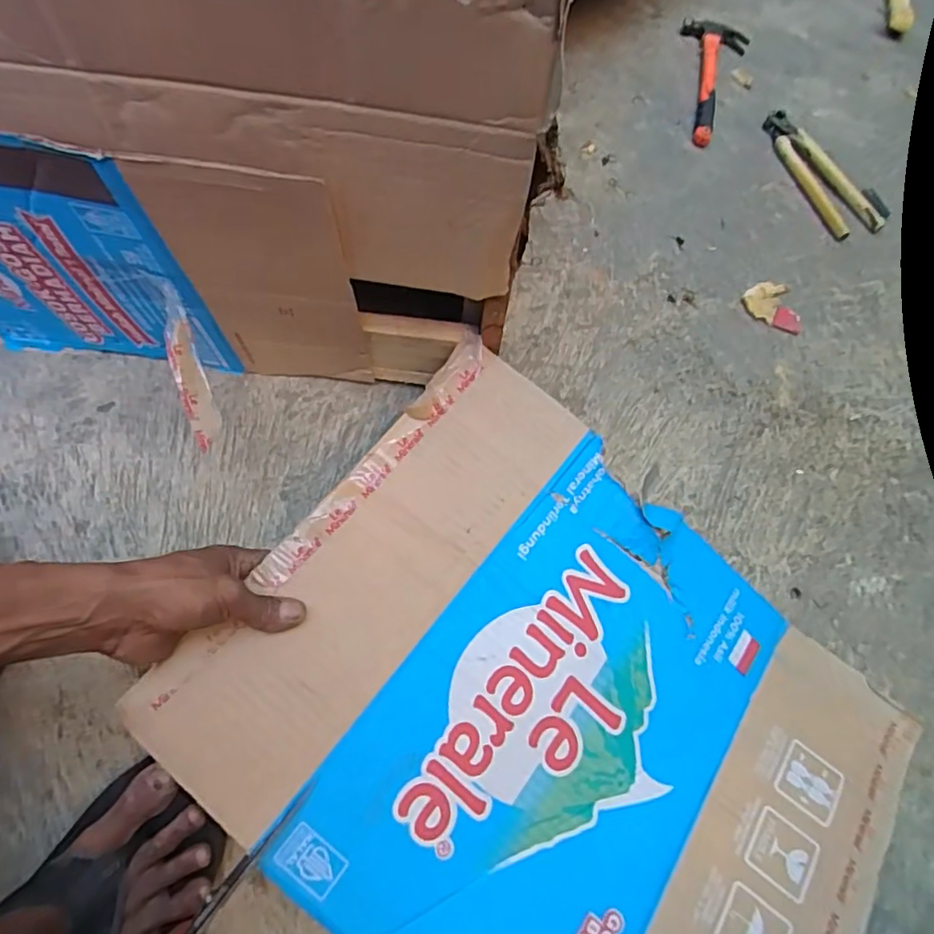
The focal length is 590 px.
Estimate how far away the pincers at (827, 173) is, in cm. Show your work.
Endpoints: (784, 112), (864, 226)
Actual size ≈ 18.9 cm
Size in the image = √((864 − 784)² + (226 − 112)²) = 139 px
Distance = focal length × actual size / size in the image = 590 × 18.9 / 139 = 80.2 cm
